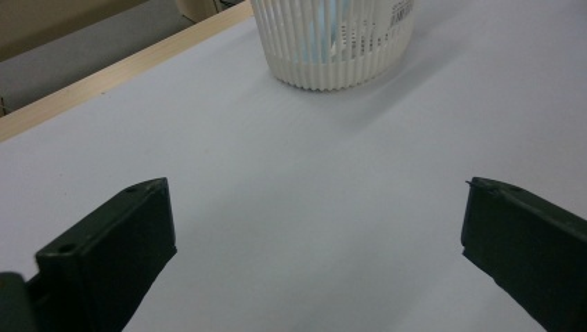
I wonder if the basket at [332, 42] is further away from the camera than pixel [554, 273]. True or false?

True

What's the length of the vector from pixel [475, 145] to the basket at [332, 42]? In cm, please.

Around 12.9 cm

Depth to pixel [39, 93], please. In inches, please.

Around 66.5 in

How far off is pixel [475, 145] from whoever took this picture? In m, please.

Around 0.213 m

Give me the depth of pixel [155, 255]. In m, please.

Around 0.079 m

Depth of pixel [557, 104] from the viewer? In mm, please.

Around 227 mm

